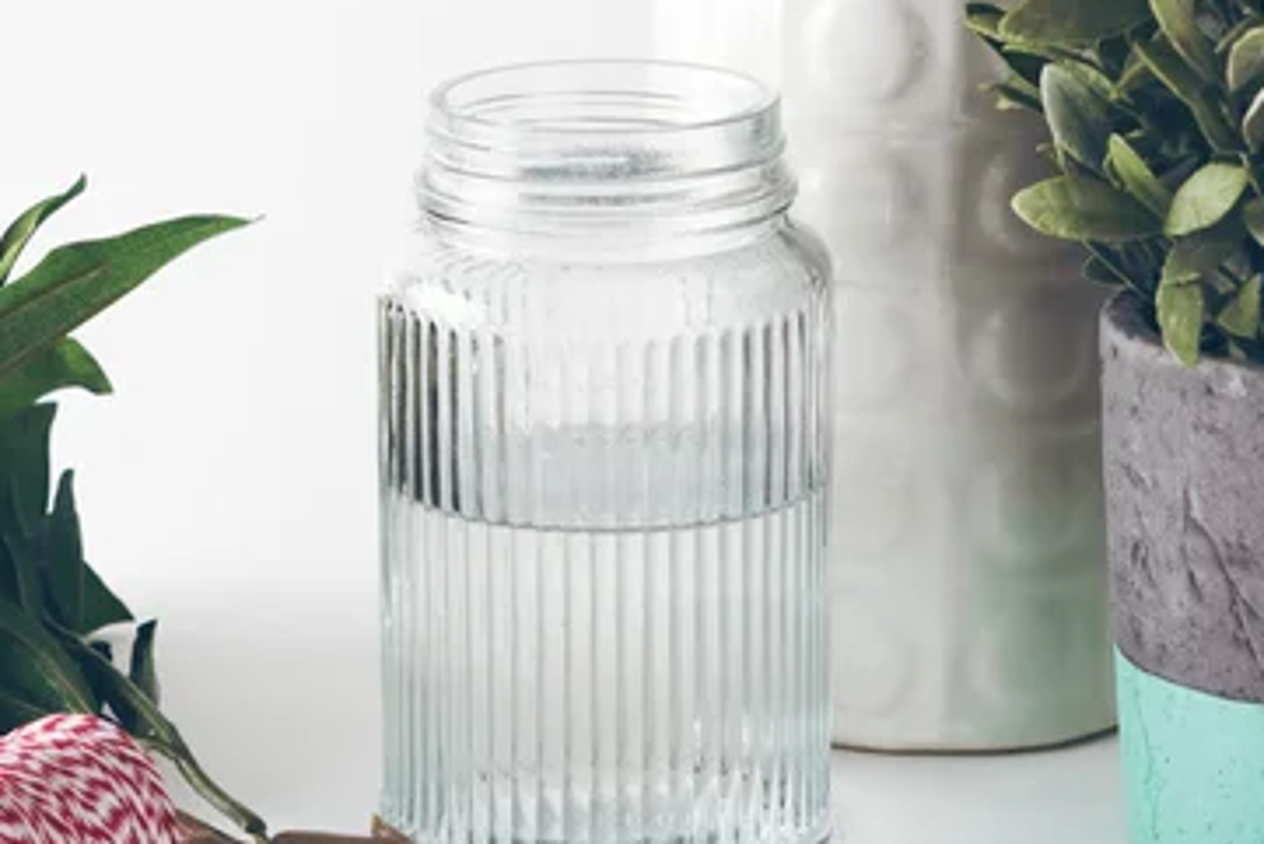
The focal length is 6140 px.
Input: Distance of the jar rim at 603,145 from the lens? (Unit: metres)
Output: 1.160 m
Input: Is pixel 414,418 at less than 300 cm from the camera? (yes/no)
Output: yes
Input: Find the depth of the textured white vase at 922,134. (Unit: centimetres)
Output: 119.0 cm
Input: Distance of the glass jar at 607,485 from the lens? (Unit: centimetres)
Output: 114.6 cm
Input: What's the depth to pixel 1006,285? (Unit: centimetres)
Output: 119.8 cm
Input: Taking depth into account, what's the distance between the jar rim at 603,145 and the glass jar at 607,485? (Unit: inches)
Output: 2.6 in
